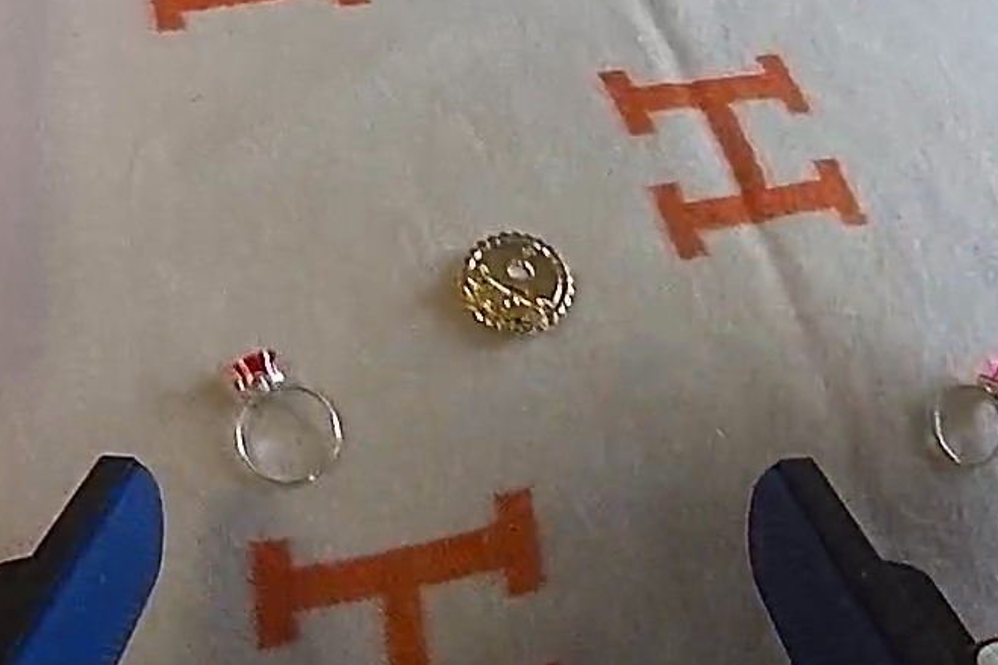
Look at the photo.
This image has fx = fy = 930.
Q: Would a gripper nudging the pink stone located at (974, 417) straight to the image's closest side edge push it right or left?
A: right
Q: If I drag the gold round brooch straight toward the pink stone located at (974, 417), which way does it move in the image, right or left?
A: right
Q: Does moving the gold round brooch leftward, as the camera sees it, eat into the gap between it and the red stone located at (285, 424)?
A: yes
